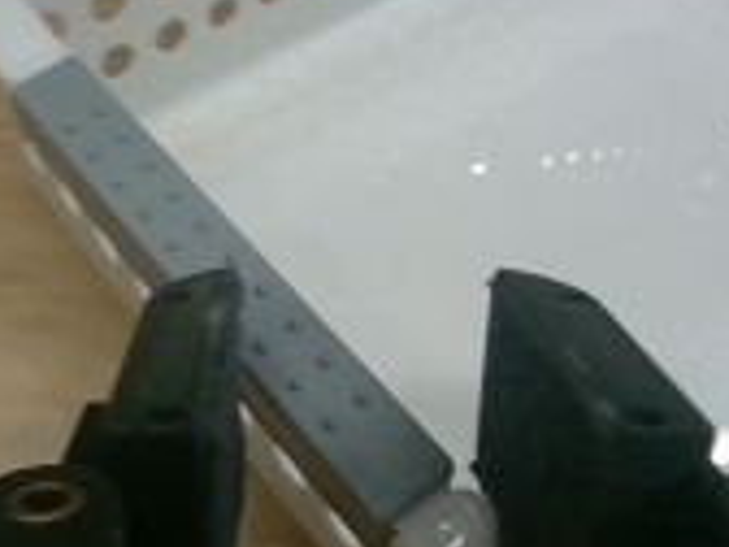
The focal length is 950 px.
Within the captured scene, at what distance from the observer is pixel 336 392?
0.339 ft

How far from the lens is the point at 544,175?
24.2 centimetres

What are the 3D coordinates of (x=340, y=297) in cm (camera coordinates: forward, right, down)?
(21.3, -0.6, 0.6)

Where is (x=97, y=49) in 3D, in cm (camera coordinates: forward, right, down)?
(21.5, -6.2, -5.1)

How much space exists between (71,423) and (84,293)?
0.032 metres

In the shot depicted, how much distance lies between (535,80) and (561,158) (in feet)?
0.088

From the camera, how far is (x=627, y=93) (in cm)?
26.1

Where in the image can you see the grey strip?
[227, 266]

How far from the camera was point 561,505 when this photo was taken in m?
0.085

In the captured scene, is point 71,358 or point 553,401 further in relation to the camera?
point 71,358

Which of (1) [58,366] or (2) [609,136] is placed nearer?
(1) [58,366]

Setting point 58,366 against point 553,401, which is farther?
point 58,366

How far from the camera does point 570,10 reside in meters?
0.275

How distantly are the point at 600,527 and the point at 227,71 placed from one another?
0.187 m

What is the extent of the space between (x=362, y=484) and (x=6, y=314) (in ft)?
0.423

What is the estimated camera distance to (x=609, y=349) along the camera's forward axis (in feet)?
0.295

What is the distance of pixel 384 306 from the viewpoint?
0.697 feet

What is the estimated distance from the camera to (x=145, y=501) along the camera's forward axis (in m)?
0.075
